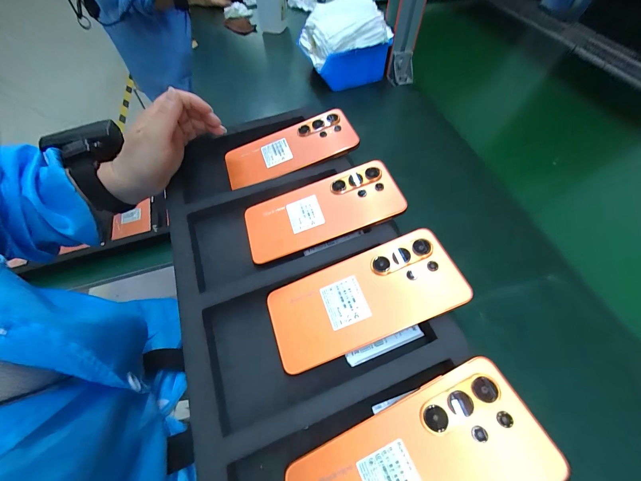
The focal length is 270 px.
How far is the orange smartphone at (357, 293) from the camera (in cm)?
24.3
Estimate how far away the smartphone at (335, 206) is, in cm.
29.5
